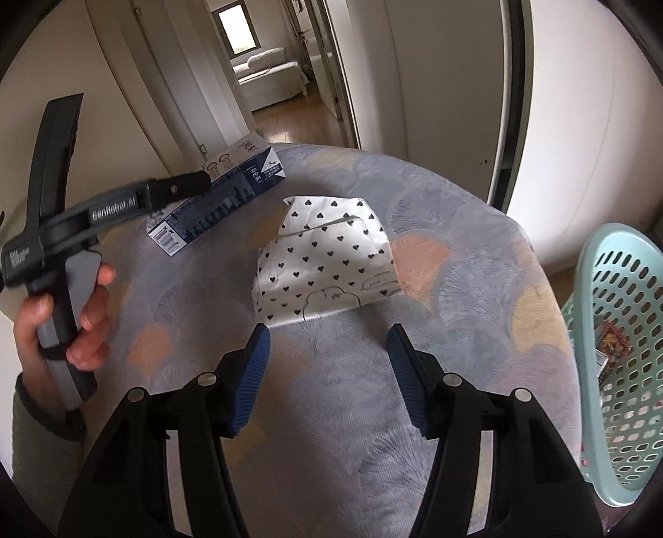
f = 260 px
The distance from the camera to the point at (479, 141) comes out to 41.1cm.
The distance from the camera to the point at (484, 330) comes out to 11.2cm.
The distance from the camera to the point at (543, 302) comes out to 10.8cm.
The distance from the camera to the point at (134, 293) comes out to 19.3cm.
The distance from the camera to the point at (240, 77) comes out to 310.4cm.
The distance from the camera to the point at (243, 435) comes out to 11.0cm.
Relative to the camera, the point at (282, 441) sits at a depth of 10.6cm.
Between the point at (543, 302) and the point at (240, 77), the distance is 462.3cm.
